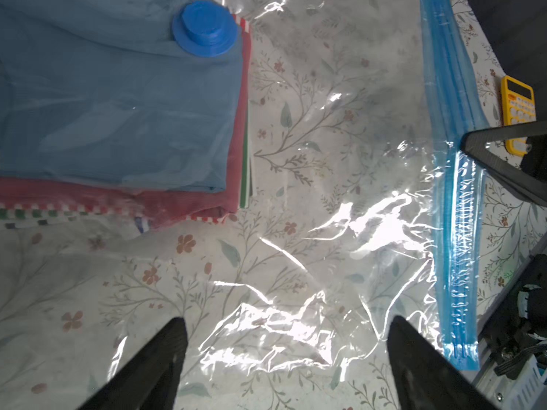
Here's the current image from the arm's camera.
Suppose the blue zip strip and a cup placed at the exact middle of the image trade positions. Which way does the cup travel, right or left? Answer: Right
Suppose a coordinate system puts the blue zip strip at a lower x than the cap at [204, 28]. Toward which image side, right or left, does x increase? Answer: Left
